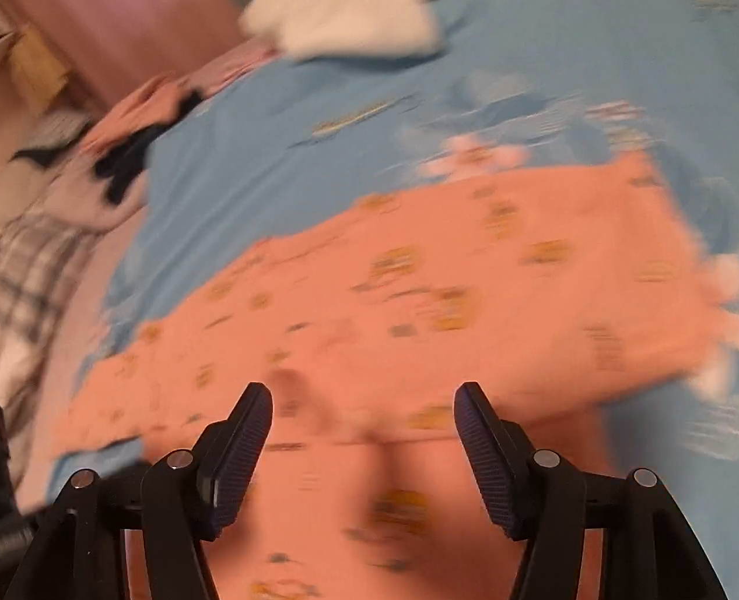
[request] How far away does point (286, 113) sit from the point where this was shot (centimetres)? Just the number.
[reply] 48.6
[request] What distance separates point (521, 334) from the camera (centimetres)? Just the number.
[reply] 17.6
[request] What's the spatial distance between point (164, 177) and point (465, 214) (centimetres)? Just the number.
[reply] 58.9
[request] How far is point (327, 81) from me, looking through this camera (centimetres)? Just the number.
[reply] 46.1
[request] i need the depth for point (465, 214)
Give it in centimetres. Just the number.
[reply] 23.1
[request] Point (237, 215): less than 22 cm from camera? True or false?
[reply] false
